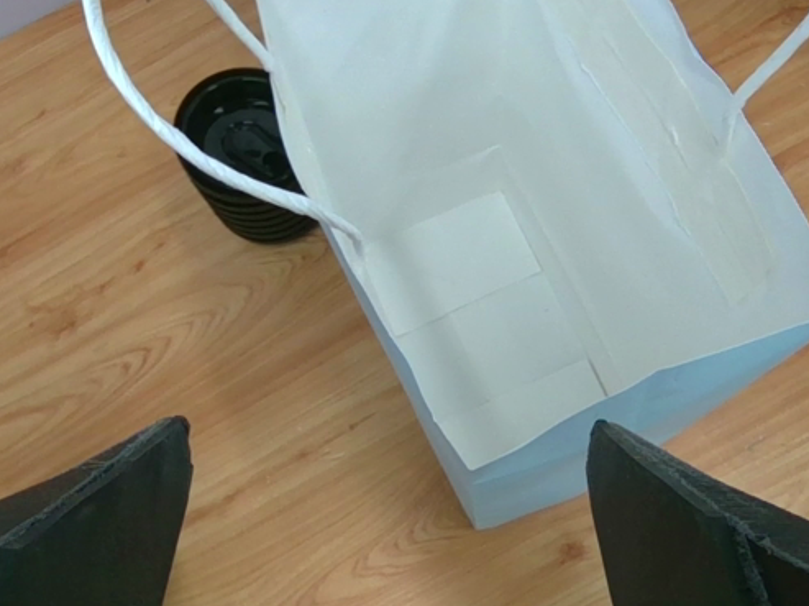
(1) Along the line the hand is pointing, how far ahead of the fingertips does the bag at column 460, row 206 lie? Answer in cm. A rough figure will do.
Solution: 32
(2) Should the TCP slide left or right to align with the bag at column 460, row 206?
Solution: right
